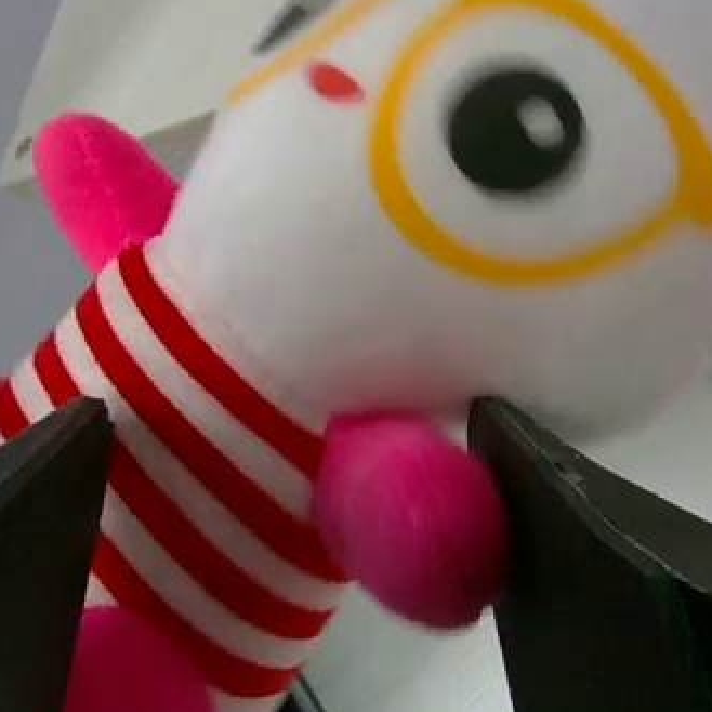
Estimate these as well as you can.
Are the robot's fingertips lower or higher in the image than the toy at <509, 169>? In the image, the robot's fingertips appear lower than the toy at <509, 169>.
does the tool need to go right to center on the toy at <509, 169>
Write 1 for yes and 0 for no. 1
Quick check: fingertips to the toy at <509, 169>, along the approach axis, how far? Roughly 2.3 centimeters ahead of the tips.
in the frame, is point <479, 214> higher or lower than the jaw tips In the frame, point <479, 214> appears higher than the jaw tips.
